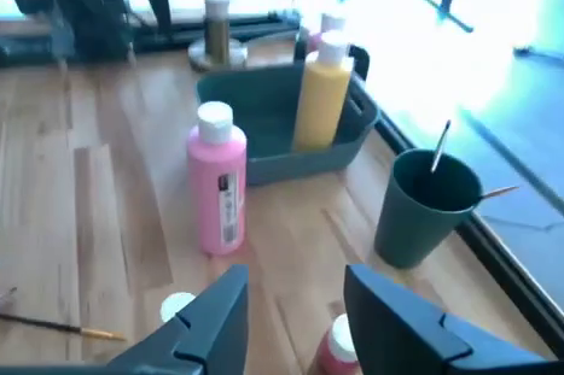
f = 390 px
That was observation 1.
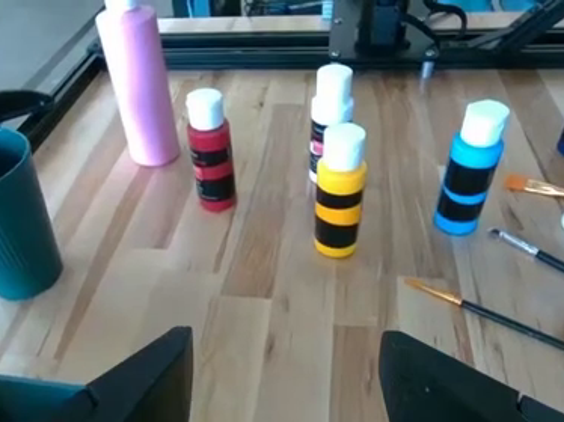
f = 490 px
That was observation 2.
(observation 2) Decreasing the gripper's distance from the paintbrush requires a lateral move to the right.
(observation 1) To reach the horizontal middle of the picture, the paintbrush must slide right.
